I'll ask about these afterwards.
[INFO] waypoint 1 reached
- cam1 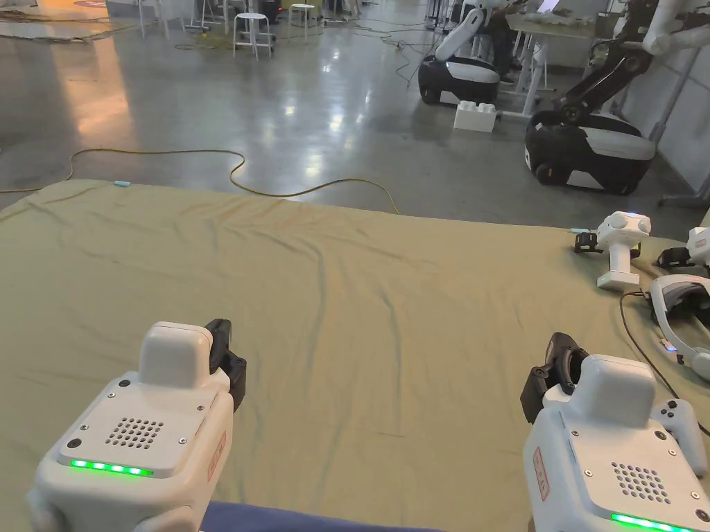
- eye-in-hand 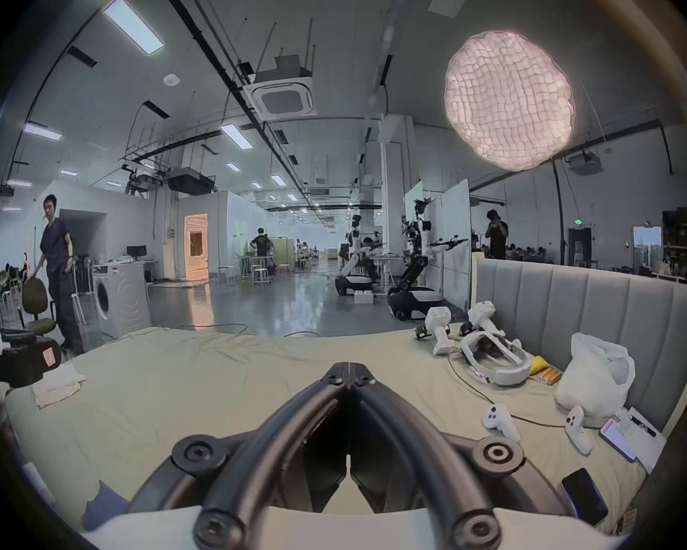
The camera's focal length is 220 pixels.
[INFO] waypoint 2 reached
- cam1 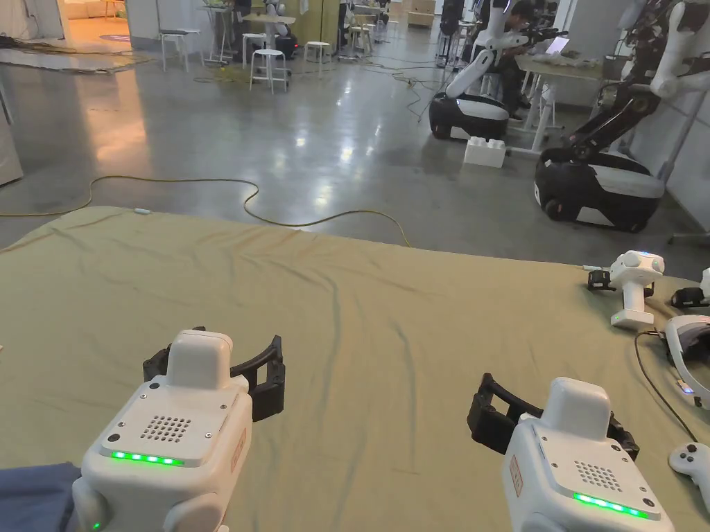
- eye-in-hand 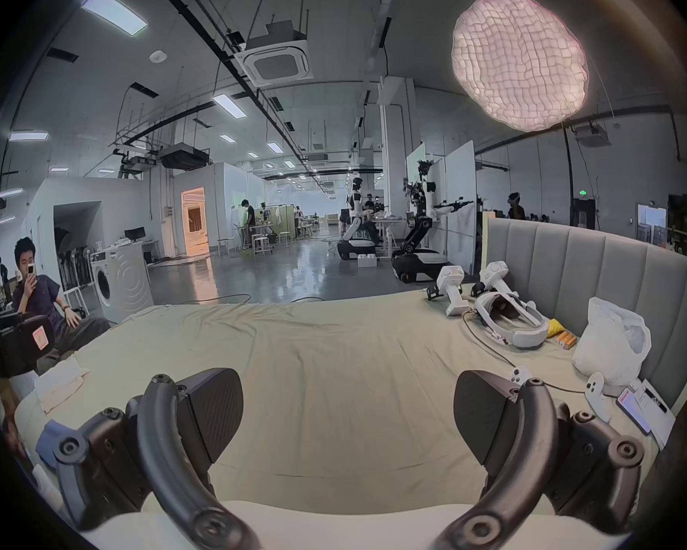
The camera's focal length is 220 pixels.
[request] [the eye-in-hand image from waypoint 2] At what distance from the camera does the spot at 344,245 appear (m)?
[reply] 4.01
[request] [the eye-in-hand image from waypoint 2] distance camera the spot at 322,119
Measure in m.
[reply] 6.18
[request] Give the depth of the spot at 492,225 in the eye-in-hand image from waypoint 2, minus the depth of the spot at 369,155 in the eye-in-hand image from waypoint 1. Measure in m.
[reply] -5.59
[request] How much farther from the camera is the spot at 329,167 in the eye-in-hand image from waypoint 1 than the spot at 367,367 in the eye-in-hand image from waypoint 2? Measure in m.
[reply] 6.89
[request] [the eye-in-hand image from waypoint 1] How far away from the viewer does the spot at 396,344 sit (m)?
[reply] 0.91
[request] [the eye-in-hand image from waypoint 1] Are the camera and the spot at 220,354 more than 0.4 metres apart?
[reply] Yes
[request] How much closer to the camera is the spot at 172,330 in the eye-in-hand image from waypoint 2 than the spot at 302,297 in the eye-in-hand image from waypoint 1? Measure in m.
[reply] 3.41
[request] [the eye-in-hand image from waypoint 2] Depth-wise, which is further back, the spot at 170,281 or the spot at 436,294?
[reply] spot at 170,281
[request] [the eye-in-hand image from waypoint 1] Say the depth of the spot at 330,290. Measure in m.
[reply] 4.66
